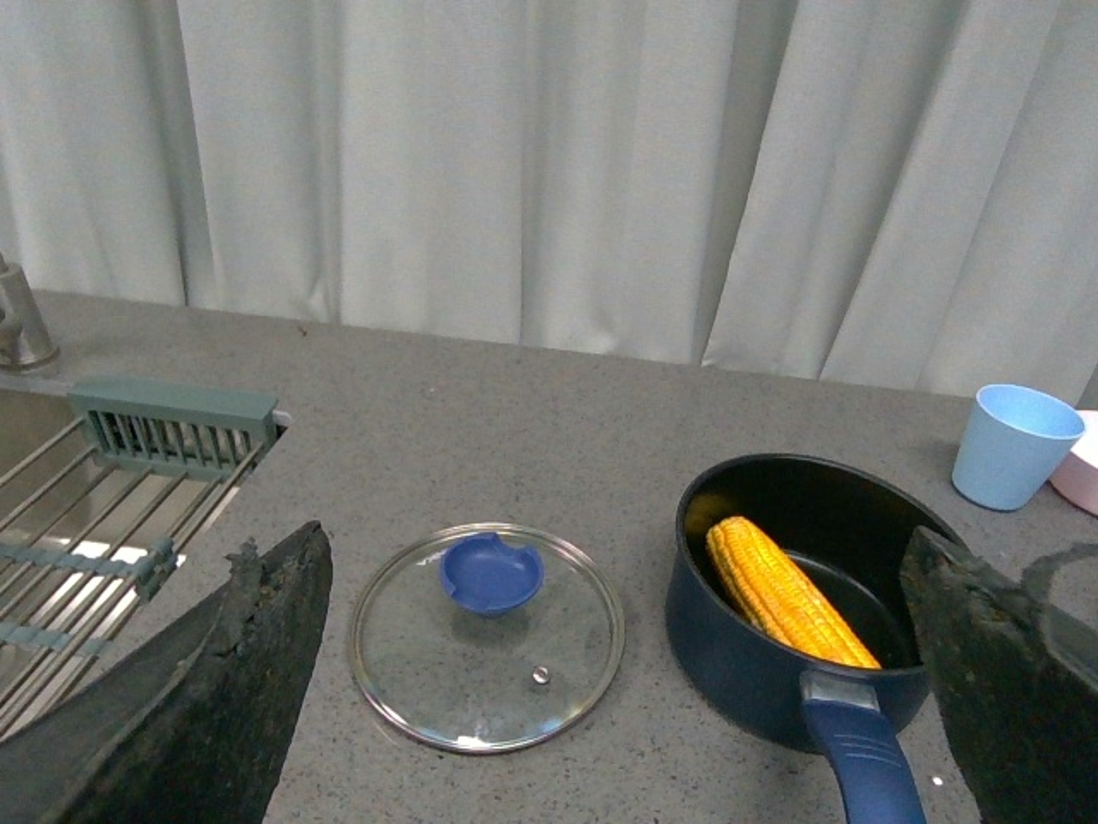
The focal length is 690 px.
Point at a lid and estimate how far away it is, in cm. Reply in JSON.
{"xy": [470, 673], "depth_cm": 39.5}
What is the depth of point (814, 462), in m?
0.445
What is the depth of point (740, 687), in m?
0.359
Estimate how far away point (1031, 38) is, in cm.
52.7
